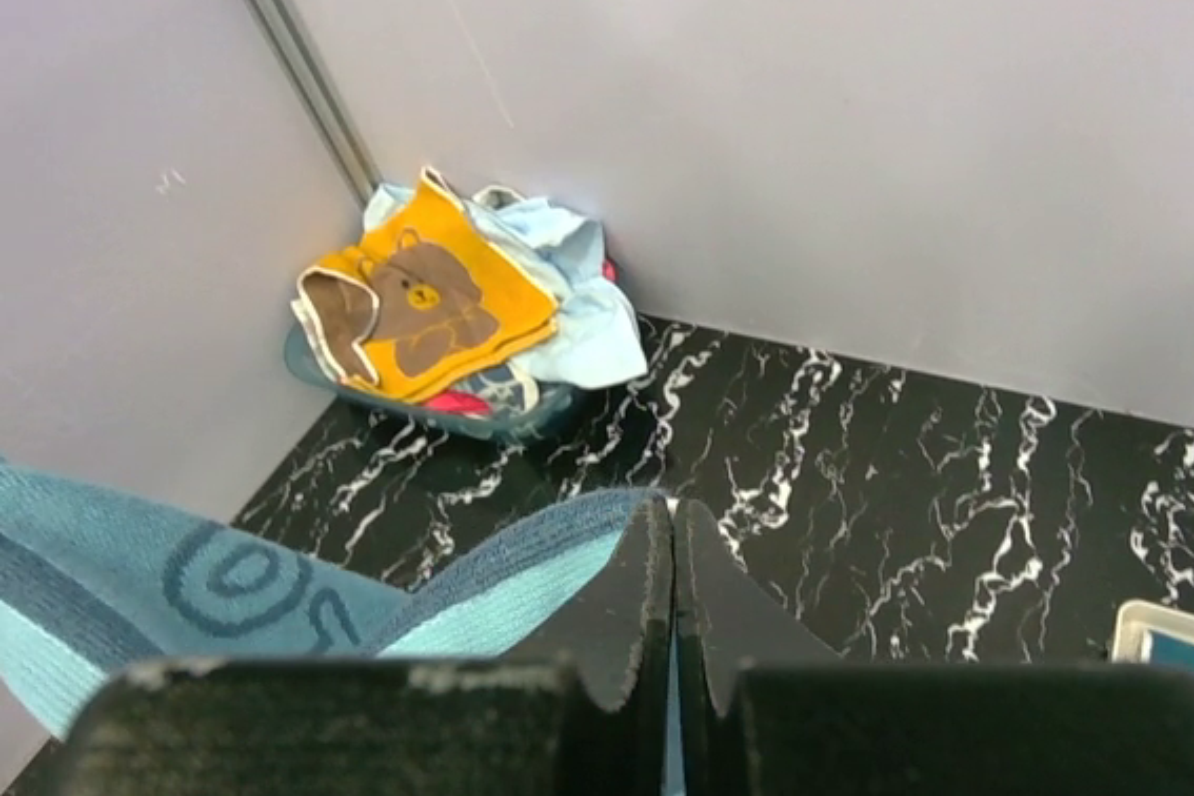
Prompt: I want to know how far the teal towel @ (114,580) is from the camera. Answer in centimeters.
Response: 20.9 cm or so.

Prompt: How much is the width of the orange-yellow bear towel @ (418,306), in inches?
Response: About 8.5 in.

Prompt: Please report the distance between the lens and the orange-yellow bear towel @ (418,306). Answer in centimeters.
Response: That's 91.5 cm.

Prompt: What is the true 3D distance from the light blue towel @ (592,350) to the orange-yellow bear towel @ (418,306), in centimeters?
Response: Looks like 25.1 cm.

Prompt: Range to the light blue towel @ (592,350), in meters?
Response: Estimated at 0.788 m.

